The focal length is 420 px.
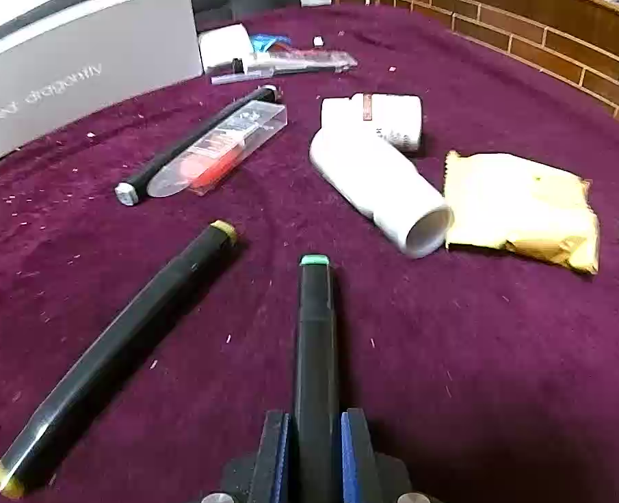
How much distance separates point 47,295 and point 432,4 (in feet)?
3.870

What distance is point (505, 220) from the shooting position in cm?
17.1

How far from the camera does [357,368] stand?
0.143m

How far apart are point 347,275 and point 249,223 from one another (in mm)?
58

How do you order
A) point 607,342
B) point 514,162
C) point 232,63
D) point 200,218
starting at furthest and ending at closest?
point 232,63 → point 200,218 → point 514,162 → point 607,342

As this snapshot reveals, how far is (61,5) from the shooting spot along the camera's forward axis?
3.291 feet

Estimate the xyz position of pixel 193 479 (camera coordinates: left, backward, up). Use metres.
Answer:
(0.037, -0.115, -0.071)

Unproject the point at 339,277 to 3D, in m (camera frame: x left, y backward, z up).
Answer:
(-0.013, -0.175, -0.011)

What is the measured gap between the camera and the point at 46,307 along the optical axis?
0.174 m

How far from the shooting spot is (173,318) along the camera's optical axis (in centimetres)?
16.4

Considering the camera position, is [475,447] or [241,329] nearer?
[475,447]

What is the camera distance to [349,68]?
356 millimetres

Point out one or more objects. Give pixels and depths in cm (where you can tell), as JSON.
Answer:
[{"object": "clear case", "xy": [219, 150]}, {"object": "purple tablecloth", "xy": [514, 403], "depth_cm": 12.8}, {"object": "grey box", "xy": [55, 82], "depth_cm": 29.4}]

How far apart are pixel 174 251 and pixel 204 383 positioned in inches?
2.97

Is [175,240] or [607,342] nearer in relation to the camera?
[607,342]

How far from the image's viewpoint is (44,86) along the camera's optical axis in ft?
0.953

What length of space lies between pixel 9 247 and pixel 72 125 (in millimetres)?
155

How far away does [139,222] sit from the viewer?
0.696 feet
